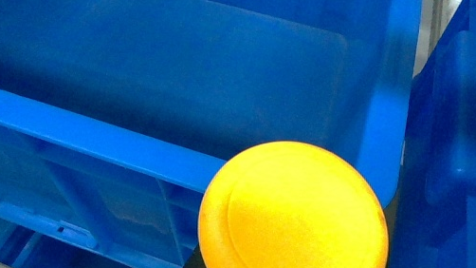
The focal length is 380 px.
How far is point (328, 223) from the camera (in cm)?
7.1
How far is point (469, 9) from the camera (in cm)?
24.7
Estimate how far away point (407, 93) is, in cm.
16.4
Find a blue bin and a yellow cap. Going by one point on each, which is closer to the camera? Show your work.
Blue bin: pixel (465, 212), depth ≈ 16.6 cm
Yellow cap: pixel (294, 236), depth ≈ 6.9 cm
Depths: 6.9 < 16.6
Closer to the camera: yellow cap
